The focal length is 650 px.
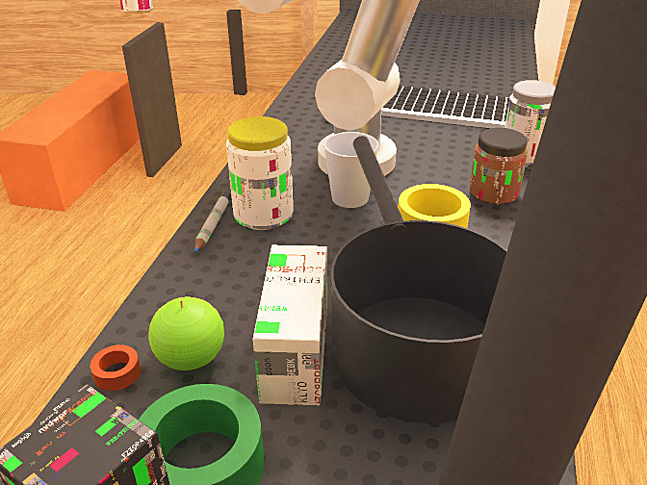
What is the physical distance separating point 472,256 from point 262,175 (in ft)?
1.008

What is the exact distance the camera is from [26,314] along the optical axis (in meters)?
2.048

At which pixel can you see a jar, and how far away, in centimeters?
(260, 172), 87.2 centimeters

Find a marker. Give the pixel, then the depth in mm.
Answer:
(212, 220), 927 mm

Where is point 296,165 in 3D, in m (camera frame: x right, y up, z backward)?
(-0.046, 0.131, -1.092)

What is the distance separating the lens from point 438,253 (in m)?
0.759

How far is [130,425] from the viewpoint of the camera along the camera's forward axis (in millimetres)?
416

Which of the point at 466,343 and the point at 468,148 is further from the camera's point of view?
the point at 468,148

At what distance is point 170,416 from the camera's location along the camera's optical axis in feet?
1.994

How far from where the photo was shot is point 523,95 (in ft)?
3.311

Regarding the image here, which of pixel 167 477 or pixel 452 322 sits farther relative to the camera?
pixel 452 322

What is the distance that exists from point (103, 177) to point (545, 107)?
217.2 cm

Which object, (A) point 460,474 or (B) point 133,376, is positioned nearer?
(A) point 460,474

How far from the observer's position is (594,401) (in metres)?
0.303

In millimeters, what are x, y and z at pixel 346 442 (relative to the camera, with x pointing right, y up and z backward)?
(22, -195, -631)

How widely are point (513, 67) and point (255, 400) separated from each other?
1088 millimetres

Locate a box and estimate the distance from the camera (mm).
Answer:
(292, 326), 630 mm

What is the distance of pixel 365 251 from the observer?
0.738 metres

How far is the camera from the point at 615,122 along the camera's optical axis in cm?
22.1

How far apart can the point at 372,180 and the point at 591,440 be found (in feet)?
3.917
